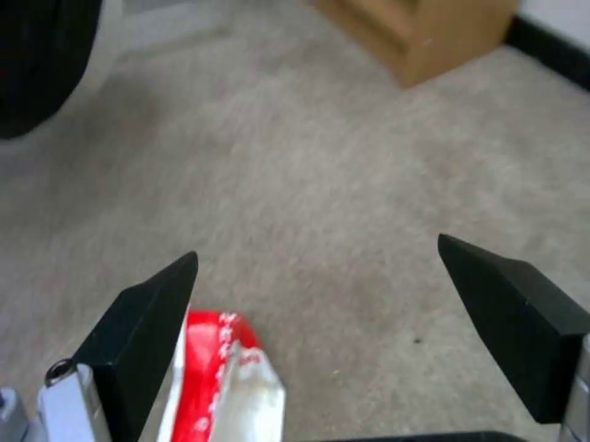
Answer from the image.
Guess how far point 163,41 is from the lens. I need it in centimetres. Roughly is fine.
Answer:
It's 58 centimetres away.
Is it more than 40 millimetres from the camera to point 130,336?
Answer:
Yep
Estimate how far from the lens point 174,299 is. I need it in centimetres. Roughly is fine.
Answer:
Approximately 11 centimetres.
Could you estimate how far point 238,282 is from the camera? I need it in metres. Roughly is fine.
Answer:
Its depth is about 0.32 metres.
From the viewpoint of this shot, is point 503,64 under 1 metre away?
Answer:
Yep
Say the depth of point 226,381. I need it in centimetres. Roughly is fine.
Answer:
Around 23 centimetres.
